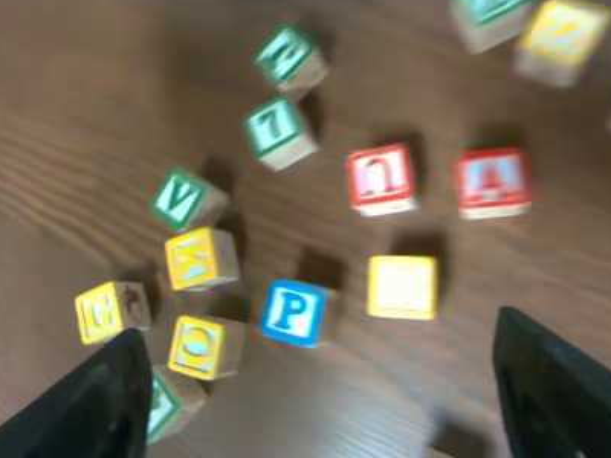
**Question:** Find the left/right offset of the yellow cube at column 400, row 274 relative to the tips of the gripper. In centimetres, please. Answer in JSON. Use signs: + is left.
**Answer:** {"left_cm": -4.6}

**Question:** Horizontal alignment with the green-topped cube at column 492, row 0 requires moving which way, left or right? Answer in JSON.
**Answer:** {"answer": "right"}

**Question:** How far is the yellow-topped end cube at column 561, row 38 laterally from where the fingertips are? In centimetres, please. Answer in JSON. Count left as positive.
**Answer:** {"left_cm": -12.7}

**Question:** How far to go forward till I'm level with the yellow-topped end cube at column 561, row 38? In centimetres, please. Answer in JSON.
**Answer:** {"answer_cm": 18.5}

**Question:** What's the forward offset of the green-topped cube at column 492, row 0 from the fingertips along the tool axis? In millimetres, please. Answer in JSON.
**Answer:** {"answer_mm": 210}

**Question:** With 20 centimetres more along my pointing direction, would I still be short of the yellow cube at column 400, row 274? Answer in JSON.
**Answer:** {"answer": false}

